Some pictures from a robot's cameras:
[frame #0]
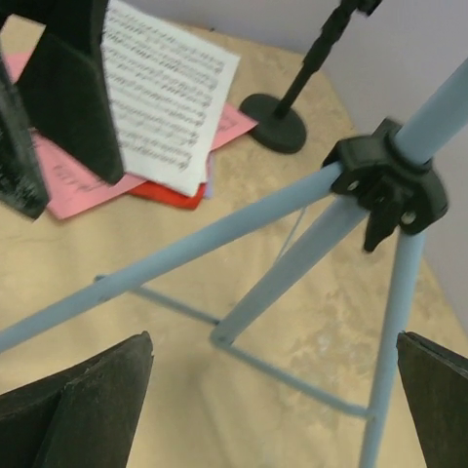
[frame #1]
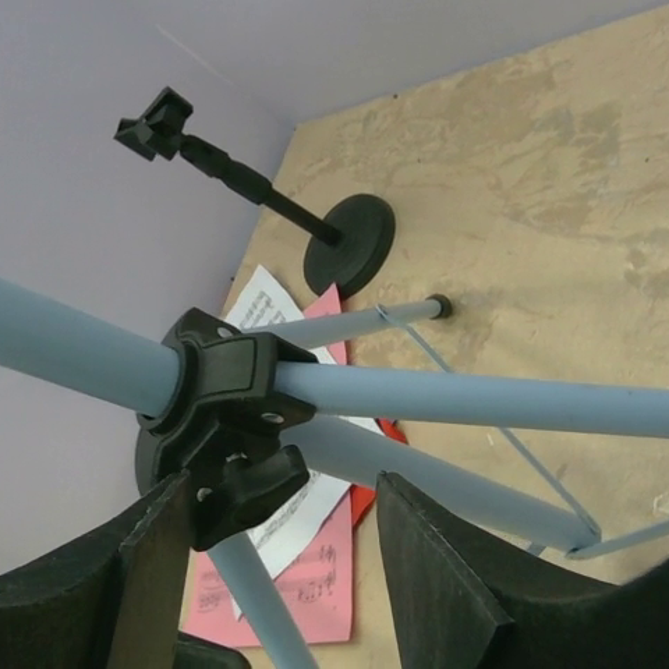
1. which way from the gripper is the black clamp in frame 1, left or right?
left
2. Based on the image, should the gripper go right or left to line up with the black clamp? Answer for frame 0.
right
